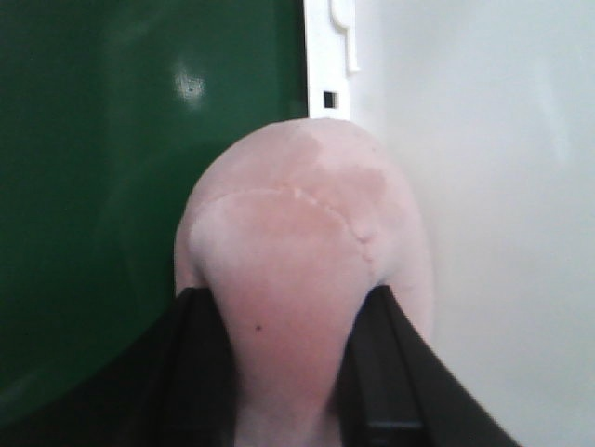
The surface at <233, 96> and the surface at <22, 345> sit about 9.5 centimetres from each other.
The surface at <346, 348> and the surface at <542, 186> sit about 8.1 centimetres from each other.
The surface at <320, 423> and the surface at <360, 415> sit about 2.3 centimetres from each other.
